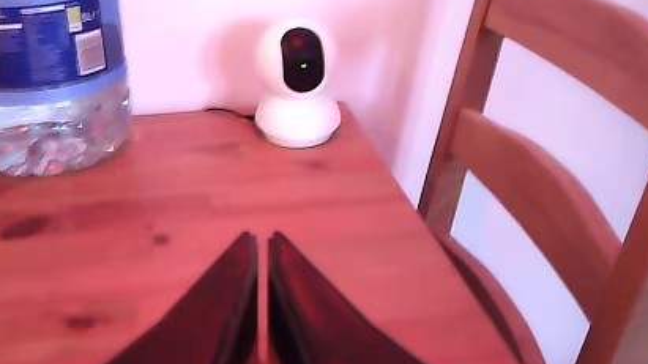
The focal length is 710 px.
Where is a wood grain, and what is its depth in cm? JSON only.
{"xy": [615, 52], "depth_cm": 48.1}
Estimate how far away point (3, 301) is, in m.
0.482
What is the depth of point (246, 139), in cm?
71.3
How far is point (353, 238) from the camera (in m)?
0.538
